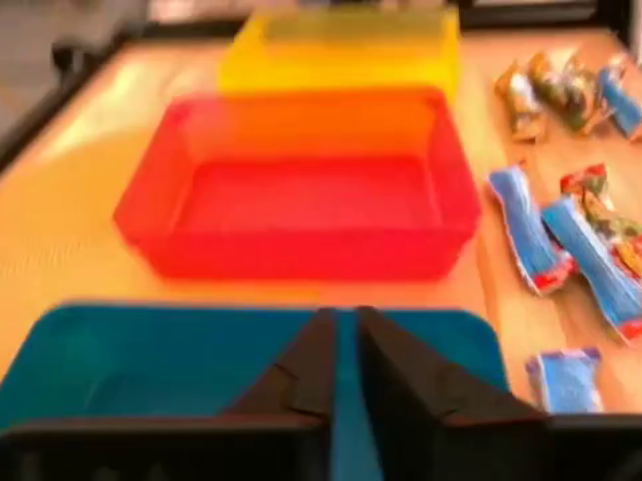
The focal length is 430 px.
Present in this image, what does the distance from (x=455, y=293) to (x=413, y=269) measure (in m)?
0.036

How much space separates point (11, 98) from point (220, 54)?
94.41 inches

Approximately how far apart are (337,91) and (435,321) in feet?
0.778

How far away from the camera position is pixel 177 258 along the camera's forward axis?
1.044 ft

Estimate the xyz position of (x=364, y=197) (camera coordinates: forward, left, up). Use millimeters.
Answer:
(399, -39, 40)

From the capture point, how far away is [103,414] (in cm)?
27.0

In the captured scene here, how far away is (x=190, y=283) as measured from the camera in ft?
1.122

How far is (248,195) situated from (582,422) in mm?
389

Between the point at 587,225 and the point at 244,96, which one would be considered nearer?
the point at 587,225

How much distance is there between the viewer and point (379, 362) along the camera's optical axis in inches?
3.29

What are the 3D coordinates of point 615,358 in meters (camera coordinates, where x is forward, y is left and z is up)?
(0.281, -0.188, -0.076)

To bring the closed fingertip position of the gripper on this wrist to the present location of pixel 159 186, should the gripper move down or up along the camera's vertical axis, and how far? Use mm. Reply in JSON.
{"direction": "up", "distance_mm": 67}

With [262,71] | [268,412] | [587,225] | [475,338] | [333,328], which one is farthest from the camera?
[262,71]

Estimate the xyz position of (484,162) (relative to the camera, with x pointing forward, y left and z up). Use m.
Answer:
(0.427, -0.158, 0.076)

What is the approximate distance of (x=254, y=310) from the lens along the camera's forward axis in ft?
0.803

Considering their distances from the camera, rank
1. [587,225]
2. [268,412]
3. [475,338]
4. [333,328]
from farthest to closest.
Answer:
[587,225] > [475,338] > [333,328] > [268,412]

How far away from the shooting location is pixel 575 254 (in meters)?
0.313

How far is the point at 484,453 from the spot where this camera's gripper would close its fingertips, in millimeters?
64

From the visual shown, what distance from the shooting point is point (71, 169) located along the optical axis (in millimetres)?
460

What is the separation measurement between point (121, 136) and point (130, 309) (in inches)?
12.71

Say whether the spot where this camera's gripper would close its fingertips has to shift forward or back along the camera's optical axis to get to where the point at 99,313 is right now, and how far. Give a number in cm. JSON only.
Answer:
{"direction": "forward", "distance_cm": 14.3}

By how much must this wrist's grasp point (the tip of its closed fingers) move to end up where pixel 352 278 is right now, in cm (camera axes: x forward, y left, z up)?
(22.5, -1.8, -0.9)

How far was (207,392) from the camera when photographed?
279 mm

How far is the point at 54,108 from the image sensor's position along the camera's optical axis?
0.550m

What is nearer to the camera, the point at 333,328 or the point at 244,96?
the point at 333,328

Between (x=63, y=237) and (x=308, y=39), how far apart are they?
38.0cm
